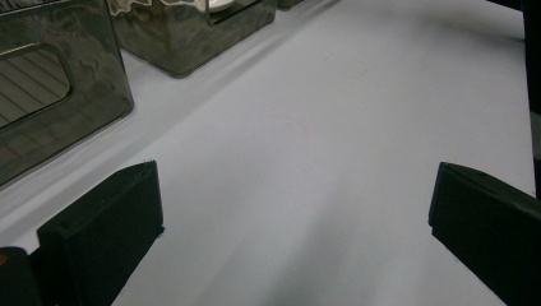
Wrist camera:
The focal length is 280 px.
How far does the camera sit from pixel 447,216, in centimeters?
Answer: ~8.1 cm
Compute the depth of pixel 345,58 in camera coordinates. Answer in centimeters.
Answer: ~27.7 cm
Depth reading at pixel 137,250, in centimeters?
Answer: ~6.9 cm
6 cm: is pixel 29,117 farther than that from the camera? True or false?
Answer: true
From this vantage point, how far off is pixel 323,21, in centimeters?
Answer: ~32.1 cm
what is distance of pixel 202,66 to the camera
Answer in centimeters.
Answer: ~23.4 cm
